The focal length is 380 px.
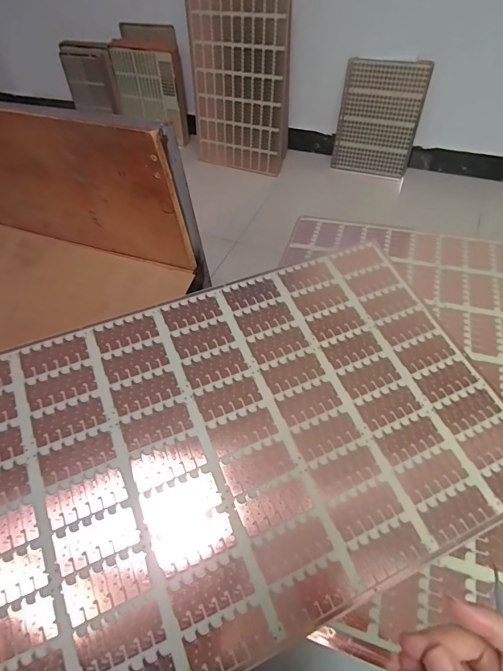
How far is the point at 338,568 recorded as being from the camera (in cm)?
37.7

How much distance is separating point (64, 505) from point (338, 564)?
0.29 m

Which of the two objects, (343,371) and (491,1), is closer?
(343,371)

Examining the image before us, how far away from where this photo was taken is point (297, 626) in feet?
1.17

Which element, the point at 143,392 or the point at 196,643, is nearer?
the point at 196,643

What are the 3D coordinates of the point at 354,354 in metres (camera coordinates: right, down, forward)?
(0.136, 0.024, 0.496)

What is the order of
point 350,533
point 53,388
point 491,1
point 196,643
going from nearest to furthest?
point 196,643 < point 350,533 < point 53,388 < point 491,1

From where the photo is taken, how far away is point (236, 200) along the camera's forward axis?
5.268 ft

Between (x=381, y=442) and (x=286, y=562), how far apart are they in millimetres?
169

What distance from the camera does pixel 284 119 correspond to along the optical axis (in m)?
1.48

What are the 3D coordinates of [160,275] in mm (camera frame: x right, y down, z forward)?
(-177, -117, 730)

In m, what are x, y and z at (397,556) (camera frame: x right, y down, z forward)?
(0.149, 0.226, 0.384)

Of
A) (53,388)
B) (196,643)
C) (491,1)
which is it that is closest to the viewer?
(196,643)

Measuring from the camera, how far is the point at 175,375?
46.5cm

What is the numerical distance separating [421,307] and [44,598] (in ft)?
1.82

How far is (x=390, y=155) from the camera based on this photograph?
1487 millimetres

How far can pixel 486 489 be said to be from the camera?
417mm

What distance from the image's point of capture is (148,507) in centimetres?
39.2

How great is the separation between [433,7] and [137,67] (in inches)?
45.95

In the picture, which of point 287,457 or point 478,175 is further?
point 478,175

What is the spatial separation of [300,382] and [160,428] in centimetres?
17.8

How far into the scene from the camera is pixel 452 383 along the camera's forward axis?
18.86 inches

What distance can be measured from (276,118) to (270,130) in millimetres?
48
